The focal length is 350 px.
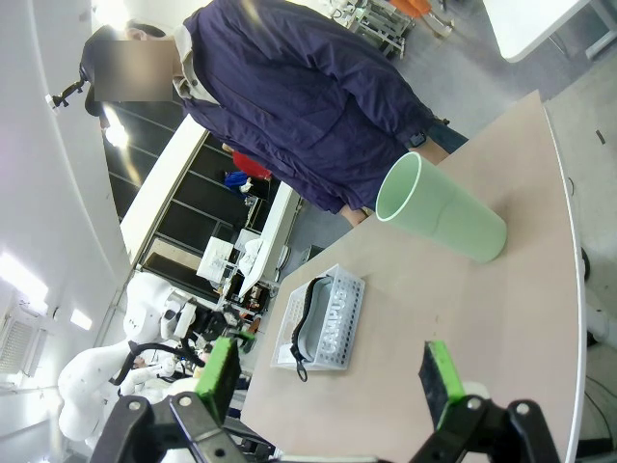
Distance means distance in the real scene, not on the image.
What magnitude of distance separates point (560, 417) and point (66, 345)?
4.64m

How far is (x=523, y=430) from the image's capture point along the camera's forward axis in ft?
0.24

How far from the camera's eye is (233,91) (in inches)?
28.67

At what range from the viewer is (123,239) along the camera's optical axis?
4.92 metres

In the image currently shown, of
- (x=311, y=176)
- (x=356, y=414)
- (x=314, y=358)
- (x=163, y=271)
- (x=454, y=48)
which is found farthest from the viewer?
(x=163, y=271)

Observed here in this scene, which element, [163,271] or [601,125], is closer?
[601,125]

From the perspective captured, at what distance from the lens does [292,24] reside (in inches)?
23.58

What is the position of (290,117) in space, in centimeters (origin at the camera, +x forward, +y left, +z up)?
(74.5, 4.2, 27.4)

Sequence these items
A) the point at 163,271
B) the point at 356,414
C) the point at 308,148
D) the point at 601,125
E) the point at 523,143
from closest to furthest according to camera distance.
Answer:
the point at 523,143
the point at 356,414
the point at 308,148
the point at 601,125
the point at 163,271

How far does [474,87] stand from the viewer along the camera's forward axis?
2.11 metres

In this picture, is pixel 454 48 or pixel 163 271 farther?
pixel 163 271

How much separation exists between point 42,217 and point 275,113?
2.81 m

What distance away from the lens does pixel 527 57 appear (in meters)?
1.60

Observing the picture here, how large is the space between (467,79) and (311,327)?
239.6cm

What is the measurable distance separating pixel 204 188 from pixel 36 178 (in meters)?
3.46

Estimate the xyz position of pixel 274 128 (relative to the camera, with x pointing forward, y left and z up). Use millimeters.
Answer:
(777, 81, 257)

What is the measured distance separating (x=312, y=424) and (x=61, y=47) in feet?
9.51

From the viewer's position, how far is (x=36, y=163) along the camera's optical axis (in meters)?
2.09

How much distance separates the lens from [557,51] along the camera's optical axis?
134.5 centimetres

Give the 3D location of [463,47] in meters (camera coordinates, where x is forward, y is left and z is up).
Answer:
(2.438, -1.308, 1.629)

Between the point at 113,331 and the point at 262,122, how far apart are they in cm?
574.4

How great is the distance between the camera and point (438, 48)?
9.679ft

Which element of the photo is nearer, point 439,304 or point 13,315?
point 439,304
